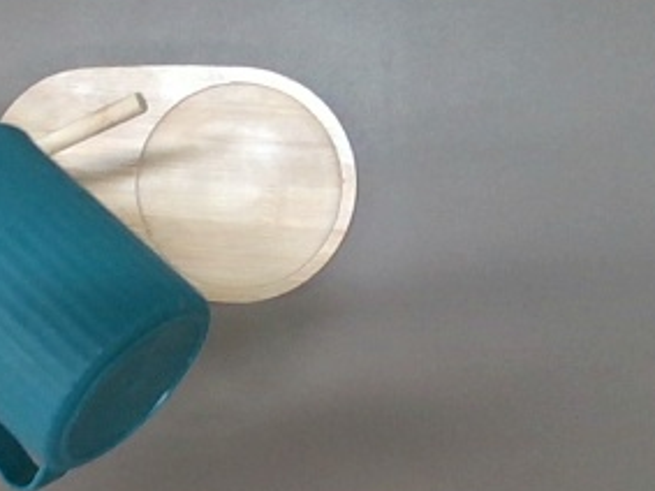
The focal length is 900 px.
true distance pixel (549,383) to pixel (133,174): 27.5 cm
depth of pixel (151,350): 27.2 cm
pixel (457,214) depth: 54.2 cm
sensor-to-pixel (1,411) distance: 26.7 cm
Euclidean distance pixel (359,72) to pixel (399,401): 19.5 cm
